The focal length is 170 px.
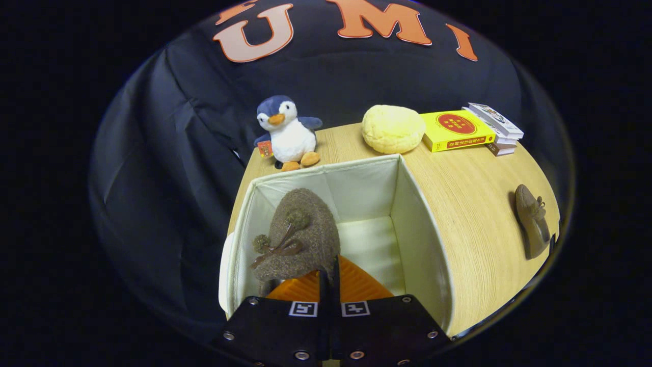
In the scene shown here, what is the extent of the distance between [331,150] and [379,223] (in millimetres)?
287

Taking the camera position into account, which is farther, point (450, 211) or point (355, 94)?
point (355, 94)

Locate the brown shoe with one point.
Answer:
(300, 234)

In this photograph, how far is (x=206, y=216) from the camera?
708 mm

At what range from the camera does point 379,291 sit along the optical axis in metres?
0.082

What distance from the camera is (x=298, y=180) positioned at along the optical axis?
211 mm

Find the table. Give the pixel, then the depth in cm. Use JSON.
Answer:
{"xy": [473, 214], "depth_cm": 26.1}

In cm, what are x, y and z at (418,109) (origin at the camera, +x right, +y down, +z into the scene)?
(36.1, -38.3, 54.8)

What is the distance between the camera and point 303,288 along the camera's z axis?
90mm

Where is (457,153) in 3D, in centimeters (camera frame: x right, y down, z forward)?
(37.3, -12.3, 38.2)

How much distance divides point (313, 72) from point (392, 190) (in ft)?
1.788

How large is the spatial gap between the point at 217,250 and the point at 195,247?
155mm

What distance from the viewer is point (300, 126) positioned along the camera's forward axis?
0.393 m

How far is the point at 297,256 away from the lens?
0.372ft

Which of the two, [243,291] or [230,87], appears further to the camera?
[230,87]

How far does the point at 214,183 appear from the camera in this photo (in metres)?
0.723

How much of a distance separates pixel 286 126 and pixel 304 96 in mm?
282

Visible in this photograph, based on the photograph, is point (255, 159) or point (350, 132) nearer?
point (350, 132)

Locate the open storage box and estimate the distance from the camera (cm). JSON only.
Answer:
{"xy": [407, 204], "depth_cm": 18.4}

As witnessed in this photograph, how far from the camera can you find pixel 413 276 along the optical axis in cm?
17.4
